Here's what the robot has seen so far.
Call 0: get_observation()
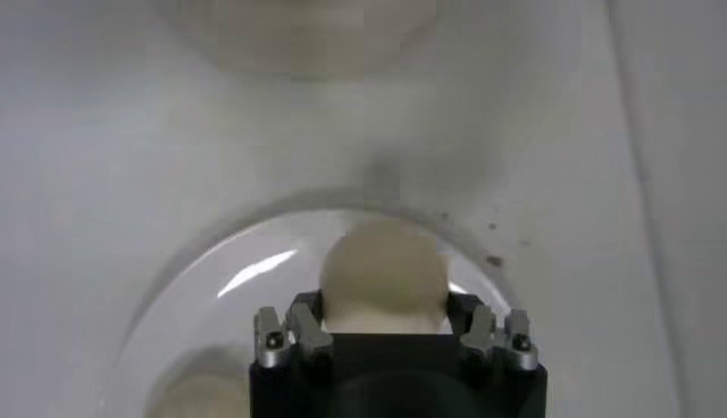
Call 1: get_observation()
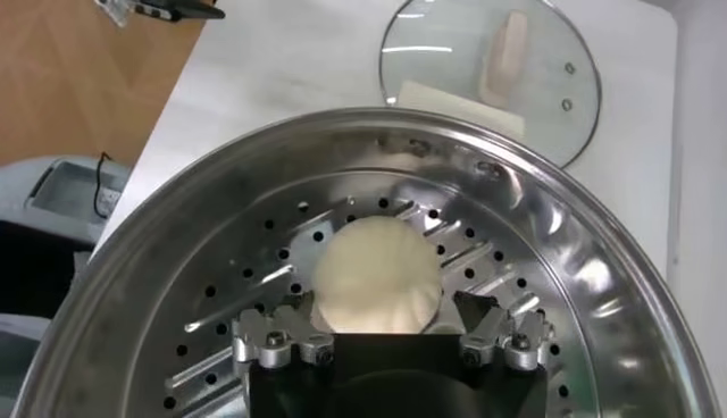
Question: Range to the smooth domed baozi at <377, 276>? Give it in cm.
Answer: 20.0cm

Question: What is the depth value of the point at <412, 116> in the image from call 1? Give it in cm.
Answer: 19.4cm

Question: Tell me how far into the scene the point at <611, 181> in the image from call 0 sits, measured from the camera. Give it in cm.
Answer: 35.5cm

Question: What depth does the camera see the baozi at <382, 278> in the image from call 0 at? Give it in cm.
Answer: 21.3cm

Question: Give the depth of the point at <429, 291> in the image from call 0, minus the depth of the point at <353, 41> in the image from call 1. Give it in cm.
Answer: -24.6cm

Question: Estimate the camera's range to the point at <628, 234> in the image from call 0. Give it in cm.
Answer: 34.6cm

